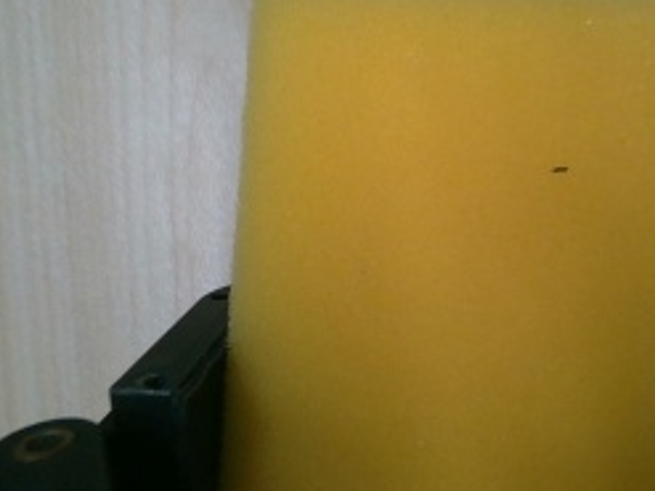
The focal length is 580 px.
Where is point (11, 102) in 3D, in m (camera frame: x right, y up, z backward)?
(-0.067, 0.030, -0.136)

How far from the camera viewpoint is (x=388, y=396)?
0.205ft

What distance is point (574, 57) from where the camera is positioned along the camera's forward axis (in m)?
0.065

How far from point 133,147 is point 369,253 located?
0.082 metres

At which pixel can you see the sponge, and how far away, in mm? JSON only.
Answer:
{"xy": [491, 242], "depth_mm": 63}

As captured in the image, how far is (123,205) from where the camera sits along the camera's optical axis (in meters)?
0.129

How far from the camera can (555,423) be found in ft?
0.193

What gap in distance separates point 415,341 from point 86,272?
0.088m

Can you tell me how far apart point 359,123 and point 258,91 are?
0.013m

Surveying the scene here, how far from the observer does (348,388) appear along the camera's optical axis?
0.208ft

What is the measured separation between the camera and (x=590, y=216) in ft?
0.202

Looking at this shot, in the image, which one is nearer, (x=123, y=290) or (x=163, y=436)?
(x=163, y=436)

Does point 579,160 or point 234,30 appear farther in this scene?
point 234,30

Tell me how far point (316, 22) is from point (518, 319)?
4.3cm

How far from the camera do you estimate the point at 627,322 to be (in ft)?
0.194

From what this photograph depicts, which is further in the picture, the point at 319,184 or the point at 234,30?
the point at 234,30

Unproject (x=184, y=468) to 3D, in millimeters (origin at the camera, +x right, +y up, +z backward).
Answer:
(-15, -23, -61)

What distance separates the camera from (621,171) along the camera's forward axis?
0.062 metres
